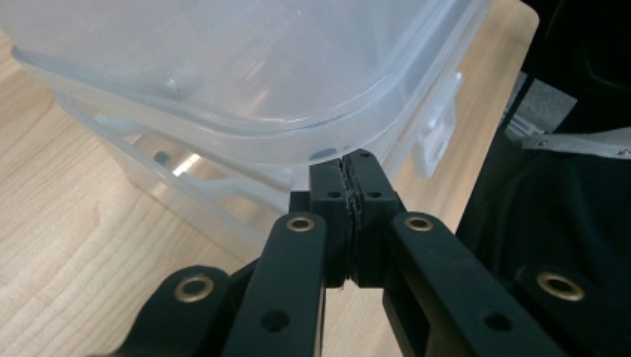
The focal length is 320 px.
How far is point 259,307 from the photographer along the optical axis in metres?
0.054

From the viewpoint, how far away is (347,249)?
90mm

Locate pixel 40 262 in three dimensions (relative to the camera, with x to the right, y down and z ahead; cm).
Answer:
(-18.8, 5.8, 22.0)

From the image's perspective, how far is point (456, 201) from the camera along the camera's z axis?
0.313 m

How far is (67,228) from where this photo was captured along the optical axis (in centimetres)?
23.2

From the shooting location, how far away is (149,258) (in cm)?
23.5

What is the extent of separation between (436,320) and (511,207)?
0.332 metres

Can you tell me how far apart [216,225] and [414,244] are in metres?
0.198

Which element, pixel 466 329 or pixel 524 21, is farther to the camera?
pixel 524 21

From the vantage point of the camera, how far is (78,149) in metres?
0.256

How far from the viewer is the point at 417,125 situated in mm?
219

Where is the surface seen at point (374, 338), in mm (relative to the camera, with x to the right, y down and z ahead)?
(45, 122, 246)

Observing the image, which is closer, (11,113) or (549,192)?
(11,113)

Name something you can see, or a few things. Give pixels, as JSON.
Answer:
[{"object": "lid", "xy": [223, 67]}]

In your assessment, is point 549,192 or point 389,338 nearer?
point 389,338

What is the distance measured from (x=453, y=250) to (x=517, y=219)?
12.09 inches

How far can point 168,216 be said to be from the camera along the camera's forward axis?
250 mm

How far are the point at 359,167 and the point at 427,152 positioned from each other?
163mm
